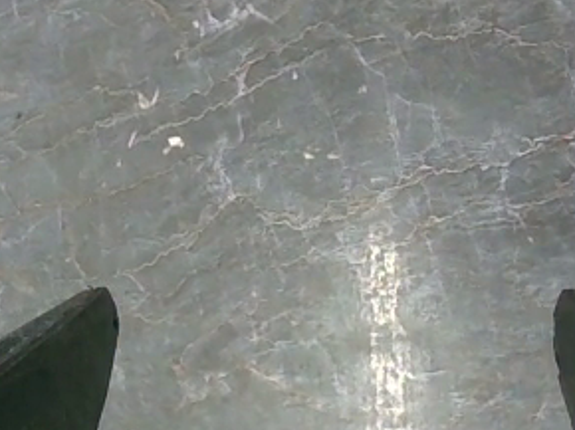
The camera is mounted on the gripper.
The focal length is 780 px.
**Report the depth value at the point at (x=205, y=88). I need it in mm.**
That's 332mm.

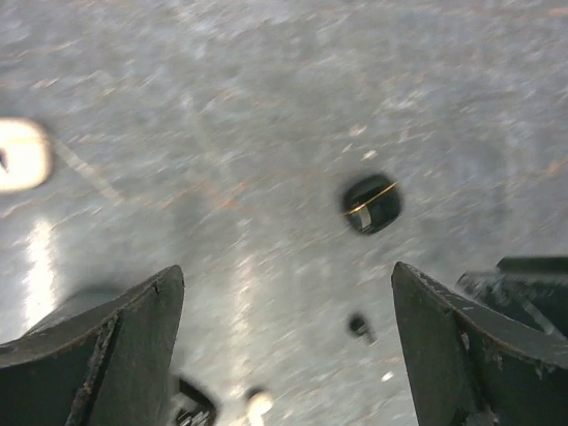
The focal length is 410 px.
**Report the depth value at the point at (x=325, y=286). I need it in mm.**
That's 345mm.

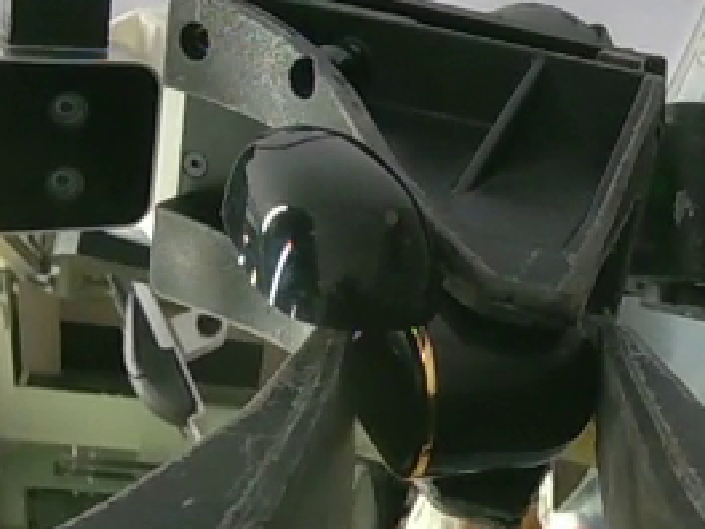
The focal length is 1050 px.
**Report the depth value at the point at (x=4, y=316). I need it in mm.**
That's 4794mm.

